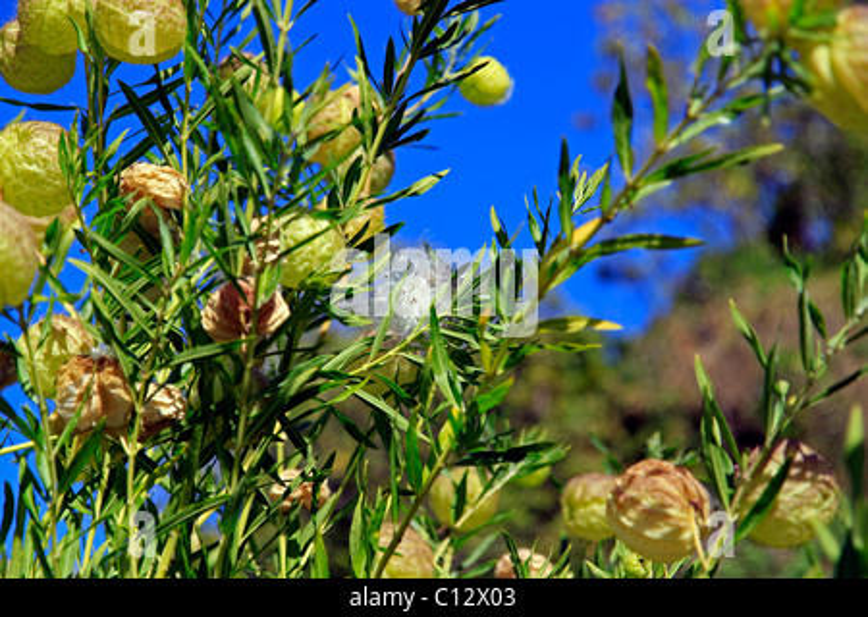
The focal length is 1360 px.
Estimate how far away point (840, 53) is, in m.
0.678
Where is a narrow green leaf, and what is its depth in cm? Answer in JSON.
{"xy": [623, 120], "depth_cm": 72.4}
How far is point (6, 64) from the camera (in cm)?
103.0
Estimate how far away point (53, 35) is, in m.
0.992
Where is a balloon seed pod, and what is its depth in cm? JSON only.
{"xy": [658, 509], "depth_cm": 80.7}
